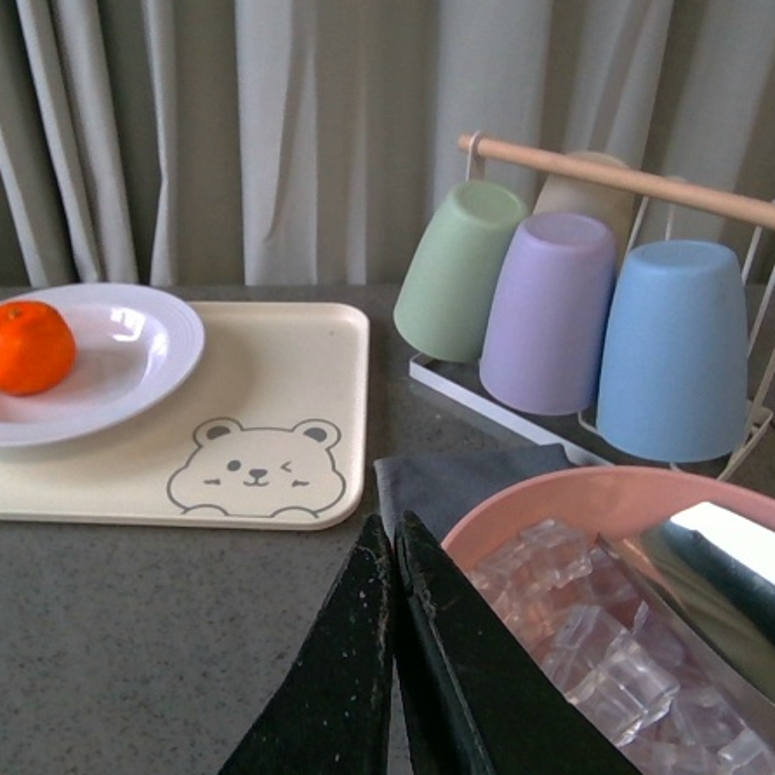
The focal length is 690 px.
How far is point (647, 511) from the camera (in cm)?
31.0
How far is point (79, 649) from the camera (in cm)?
35.0
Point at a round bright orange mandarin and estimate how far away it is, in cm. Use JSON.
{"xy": [19, 344], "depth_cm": 50.2}
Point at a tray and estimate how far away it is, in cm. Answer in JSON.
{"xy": [256, 447], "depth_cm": 48.0}
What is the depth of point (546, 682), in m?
0.068
